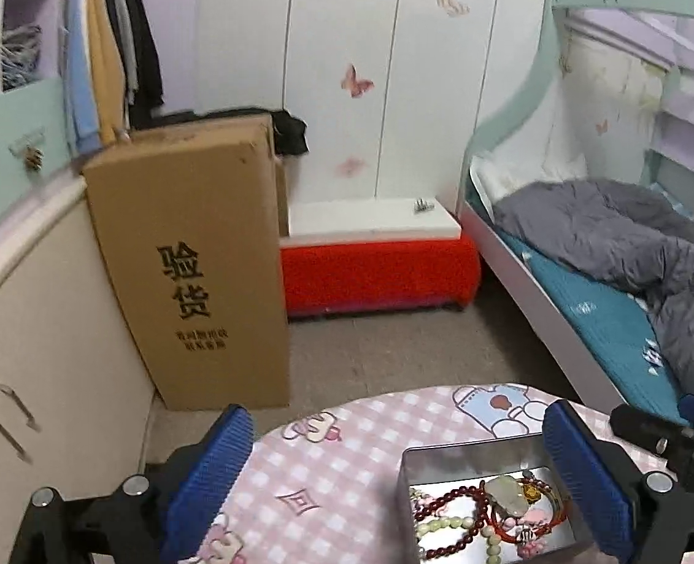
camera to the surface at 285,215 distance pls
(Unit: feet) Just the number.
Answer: 4.2
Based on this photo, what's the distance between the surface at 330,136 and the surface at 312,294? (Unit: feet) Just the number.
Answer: 2.0
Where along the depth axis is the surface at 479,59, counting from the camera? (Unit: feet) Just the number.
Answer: 4.2
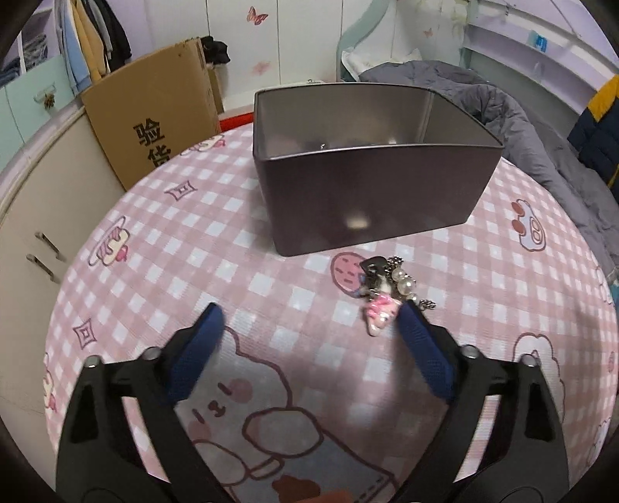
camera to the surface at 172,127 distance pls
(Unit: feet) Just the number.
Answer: 2.2
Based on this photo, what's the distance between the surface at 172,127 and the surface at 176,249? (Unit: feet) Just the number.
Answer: 2.5
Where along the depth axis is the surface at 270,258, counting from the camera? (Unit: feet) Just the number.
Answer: 0.5
